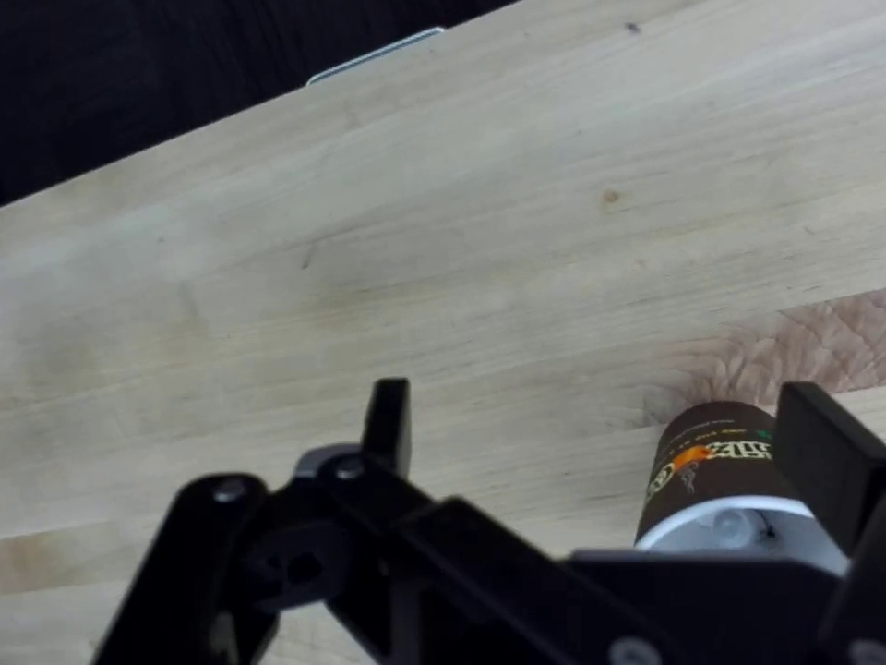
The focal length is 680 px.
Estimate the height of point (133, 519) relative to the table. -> About 0 centimetres.
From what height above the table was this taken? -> About 30 centimetres.
